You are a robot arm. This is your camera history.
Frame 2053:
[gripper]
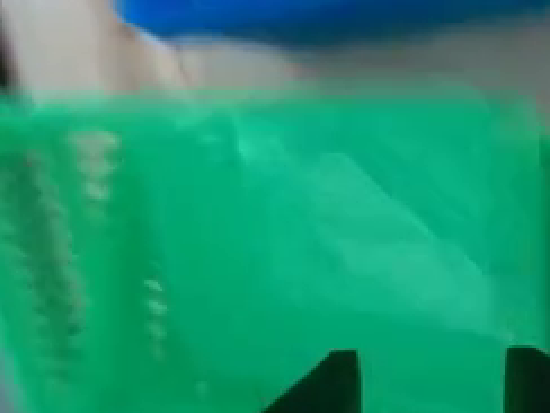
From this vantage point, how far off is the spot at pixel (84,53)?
Relative to the camera, the spot at pixel (84,53) sits at a depth of 40.4 cm.
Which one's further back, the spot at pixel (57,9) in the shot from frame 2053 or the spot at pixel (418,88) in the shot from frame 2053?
Seen from the camera, of the spot at pixel (57,9) in the shot from frame 2053 and the spot at pixel (418,88) in the shot from frame 2053 the further one is the spot at pixel (57,9) in the shot from frame 2053.
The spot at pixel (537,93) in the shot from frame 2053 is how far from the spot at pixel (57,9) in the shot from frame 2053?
A straight line from the spot at pixel (57,9) in the shot from frame 2053 to the spot at pixel (537,93) in the shot from frame 2053 would be 28.5 cm long.
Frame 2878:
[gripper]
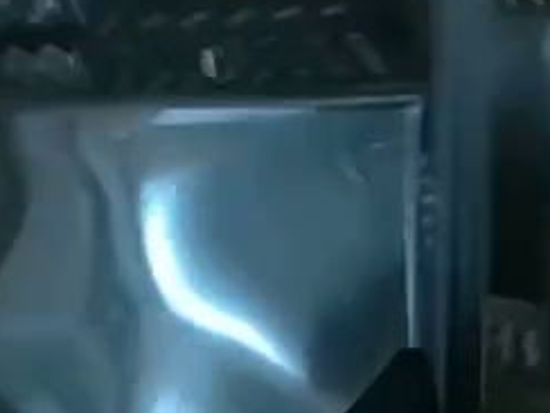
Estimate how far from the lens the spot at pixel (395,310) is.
From where the picture was taken, the spot at pixel (395,310) is about 16.3 cm away.
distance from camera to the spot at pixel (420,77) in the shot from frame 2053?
Seen from the camera, the spot at pixel (420,77) in the shot from frame 2053 lies at a depth of 25.5 cm.
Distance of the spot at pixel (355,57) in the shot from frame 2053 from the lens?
Seen from the camera, the spot at pixel (355,57) in the shot from frame 2053 lies at a depth of 27.1 cm.
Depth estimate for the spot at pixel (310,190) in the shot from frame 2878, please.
From where the picture was taken, the spot at pixel (310,190) in the shot from frame 2878 is about 17.5 cm away.
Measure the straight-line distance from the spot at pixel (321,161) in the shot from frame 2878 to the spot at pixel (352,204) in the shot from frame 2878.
The segment joining the spot at pixel (321,161) in the shot from frame 2878 and the spot at pixel (352,204) in the shot from frame 2878 has a length of 1.3 cm.
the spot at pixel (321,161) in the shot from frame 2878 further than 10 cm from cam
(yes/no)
Yes
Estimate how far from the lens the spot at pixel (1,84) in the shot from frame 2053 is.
Seen from the camera, the spot at pixel (1,84) in the shot from frame 2053 lies at a depth of 43.1 cm.
